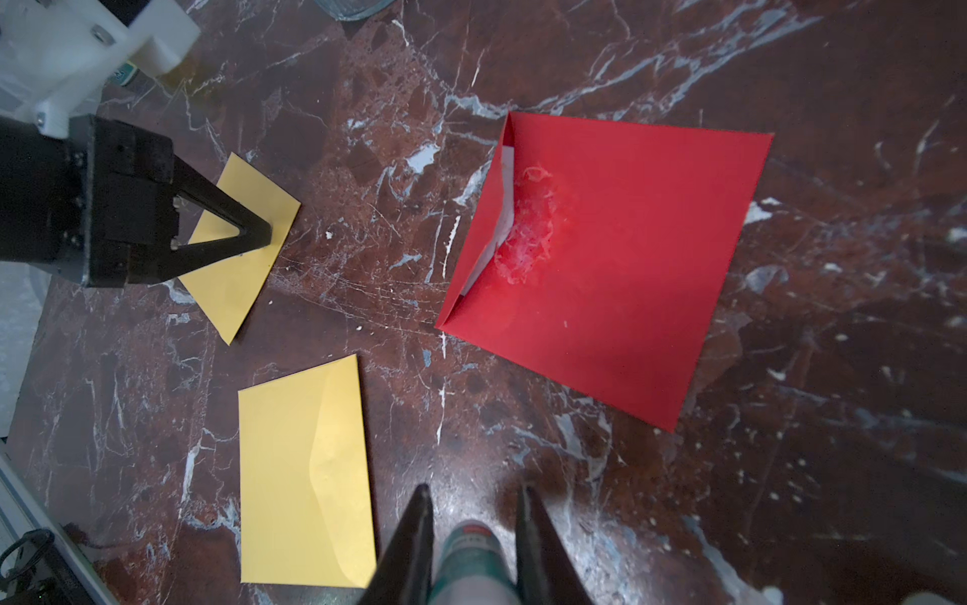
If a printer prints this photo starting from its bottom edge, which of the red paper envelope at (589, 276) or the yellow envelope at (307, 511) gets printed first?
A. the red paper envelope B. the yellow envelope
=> B
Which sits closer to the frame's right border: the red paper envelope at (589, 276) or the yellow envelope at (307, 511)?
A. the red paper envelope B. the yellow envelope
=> A
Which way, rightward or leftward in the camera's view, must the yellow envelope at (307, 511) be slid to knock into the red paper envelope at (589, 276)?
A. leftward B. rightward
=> B
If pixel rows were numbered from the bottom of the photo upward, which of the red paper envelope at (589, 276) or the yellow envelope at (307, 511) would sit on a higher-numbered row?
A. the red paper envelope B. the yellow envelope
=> A
